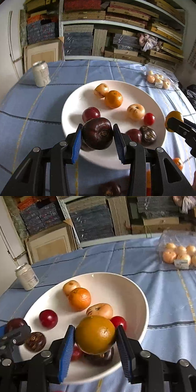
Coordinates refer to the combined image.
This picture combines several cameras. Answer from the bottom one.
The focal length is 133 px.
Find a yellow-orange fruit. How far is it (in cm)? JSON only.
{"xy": [95, 335], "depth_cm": 10.5}
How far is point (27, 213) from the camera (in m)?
1.22
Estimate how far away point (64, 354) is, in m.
0.08
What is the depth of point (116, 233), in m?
1.18
